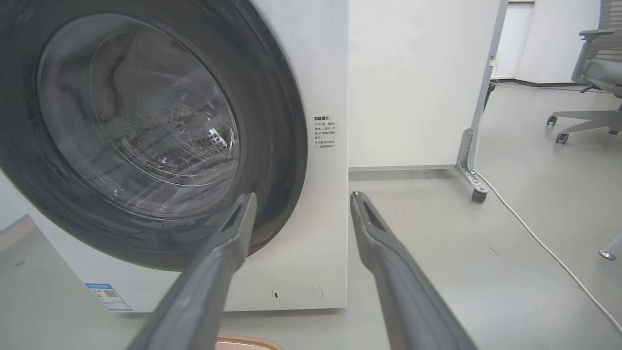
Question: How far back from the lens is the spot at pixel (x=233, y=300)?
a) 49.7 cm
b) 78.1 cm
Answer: a)

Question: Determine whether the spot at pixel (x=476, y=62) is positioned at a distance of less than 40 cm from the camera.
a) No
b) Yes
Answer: a)

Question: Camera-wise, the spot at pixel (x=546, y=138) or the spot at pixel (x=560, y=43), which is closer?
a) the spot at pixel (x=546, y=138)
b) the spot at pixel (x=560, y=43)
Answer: a)

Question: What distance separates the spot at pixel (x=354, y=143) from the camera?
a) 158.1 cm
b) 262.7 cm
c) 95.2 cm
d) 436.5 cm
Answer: c)

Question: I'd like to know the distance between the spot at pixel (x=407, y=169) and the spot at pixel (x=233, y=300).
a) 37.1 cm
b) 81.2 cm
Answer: b)

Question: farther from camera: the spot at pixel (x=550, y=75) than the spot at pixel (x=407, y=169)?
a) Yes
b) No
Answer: a)

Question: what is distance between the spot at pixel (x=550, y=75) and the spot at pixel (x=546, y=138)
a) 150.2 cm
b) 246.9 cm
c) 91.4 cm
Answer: a)

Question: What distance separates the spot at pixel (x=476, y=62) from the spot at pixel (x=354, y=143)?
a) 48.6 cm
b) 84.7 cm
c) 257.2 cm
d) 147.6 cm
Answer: a)

